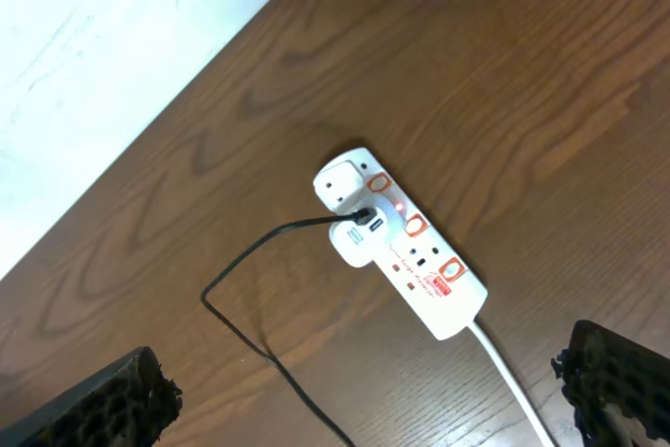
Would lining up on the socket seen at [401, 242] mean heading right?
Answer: yes
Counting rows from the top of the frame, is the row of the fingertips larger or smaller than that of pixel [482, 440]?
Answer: smaller
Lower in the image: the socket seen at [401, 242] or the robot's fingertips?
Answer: the robot's fingertips
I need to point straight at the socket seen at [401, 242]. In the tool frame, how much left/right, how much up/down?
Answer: right by 1.9 inches, down by 4.3 inches
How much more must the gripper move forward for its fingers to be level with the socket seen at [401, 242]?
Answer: 10.9 inches
